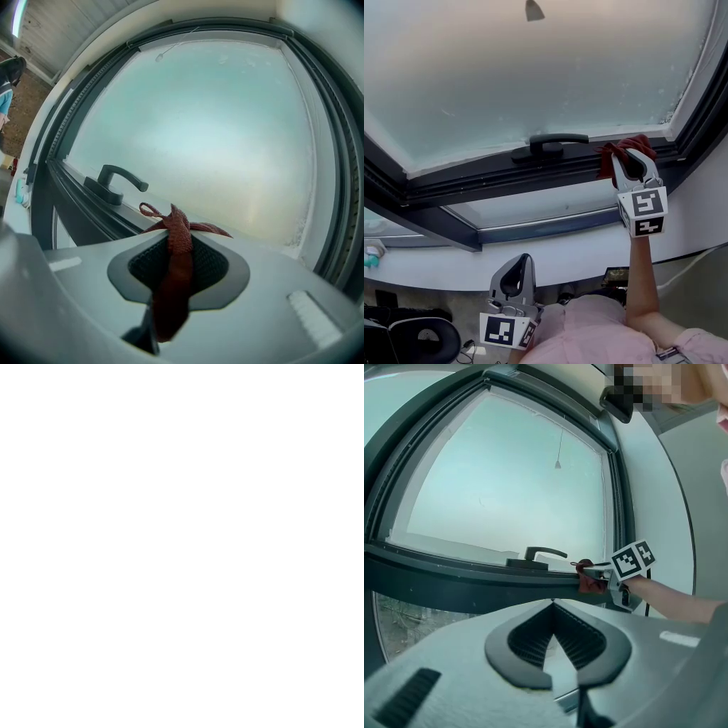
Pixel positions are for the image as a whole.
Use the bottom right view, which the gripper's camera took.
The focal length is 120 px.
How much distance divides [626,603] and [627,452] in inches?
33.33

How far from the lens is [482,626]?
0.214 feet

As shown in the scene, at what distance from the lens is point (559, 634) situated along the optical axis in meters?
0.096

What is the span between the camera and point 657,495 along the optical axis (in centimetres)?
41.7

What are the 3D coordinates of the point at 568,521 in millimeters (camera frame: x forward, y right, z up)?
(439, 83, 92)

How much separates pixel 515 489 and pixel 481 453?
0.552 feet

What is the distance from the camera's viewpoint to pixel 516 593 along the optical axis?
261 mm

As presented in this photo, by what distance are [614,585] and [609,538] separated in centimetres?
33.1

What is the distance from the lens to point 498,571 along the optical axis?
251mm

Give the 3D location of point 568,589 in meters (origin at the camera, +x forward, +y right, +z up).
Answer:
(0.333, 0.064, -0.124)

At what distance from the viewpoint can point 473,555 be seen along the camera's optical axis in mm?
281

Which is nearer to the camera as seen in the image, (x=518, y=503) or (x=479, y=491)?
(x=479, y=491)

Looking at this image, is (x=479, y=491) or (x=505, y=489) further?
(x=505, y=489)

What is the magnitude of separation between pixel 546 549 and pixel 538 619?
10.30 inches

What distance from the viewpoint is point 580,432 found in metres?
0.486

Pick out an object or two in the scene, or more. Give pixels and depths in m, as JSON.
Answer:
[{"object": "handle", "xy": [532, 553], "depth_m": 0.324}, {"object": "cloth", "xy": [590, 582], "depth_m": 0.337}]

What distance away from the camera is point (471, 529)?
28.3 cm
